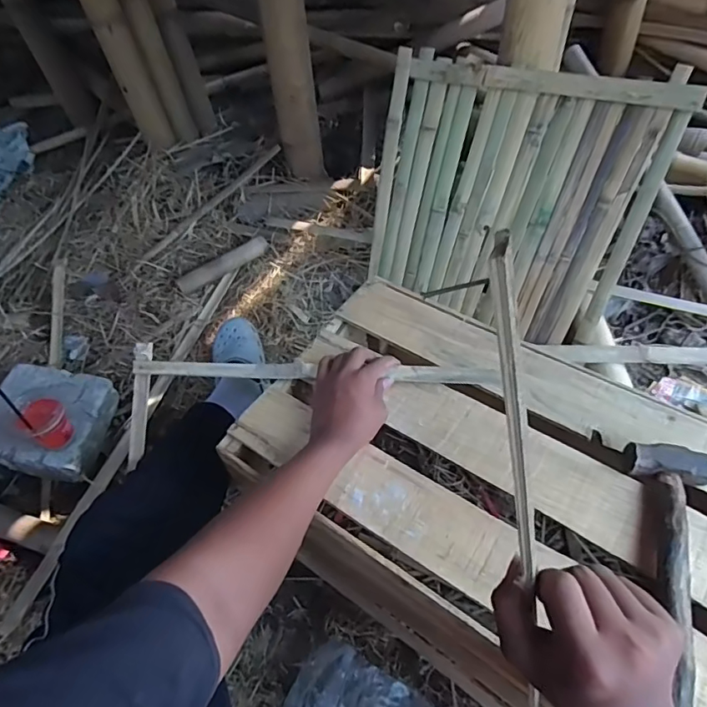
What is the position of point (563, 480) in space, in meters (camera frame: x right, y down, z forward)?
(0.236, 0.144, 0.575)

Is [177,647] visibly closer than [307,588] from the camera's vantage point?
Yes

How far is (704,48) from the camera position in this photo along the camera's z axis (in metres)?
1.339

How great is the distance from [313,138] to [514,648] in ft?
4.031

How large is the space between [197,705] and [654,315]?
43.52 inches

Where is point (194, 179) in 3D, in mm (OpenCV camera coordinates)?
(-409, -446, 1285)

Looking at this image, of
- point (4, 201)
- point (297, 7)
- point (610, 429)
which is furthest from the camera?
point (4, 201)

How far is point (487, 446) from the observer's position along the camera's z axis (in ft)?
1.977

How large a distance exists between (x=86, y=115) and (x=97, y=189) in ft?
1.438

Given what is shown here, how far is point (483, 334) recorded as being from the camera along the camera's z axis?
2.407ft

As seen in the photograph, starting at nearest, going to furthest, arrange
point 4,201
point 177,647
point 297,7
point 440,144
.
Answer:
point 177,647
point 440,144
point 297,7
point 4,201

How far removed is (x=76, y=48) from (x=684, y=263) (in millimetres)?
1786

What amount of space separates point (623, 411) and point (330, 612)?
20.85 inches

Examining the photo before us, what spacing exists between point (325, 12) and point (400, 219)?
37.77 inches

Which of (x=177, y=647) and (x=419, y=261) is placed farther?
(x=419, y=261)

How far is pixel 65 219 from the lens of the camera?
53.08 inches

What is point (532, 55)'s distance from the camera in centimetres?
86.9

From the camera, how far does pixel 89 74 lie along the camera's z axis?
159.2cm

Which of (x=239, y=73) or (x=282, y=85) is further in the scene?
(x=239, y=73)

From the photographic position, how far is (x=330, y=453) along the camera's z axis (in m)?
0.540

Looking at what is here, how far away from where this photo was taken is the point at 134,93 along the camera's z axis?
1.309 metres

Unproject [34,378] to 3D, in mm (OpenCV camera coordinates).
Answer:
(-607, 48, 923)

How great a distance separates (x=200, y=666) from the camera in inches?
12.28
